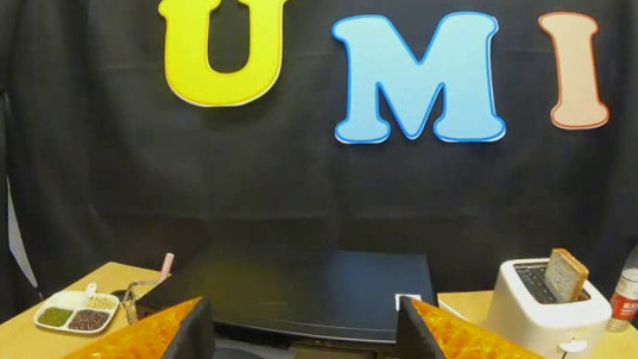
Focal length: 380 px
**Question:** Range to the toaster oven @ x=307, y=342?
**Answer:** 0.342 meters

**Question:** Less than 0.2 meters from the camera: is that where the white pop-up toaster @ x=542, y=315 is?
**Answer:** No

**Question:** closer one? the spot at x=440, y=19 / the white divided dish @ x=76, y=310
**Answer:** The white divided dish @ x=76, y=310

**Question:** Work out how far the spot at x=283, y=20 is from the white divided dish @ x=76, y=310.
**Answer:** 0.806 meters

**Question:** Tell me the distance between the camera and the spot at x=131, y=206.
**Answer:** 0.857 meters

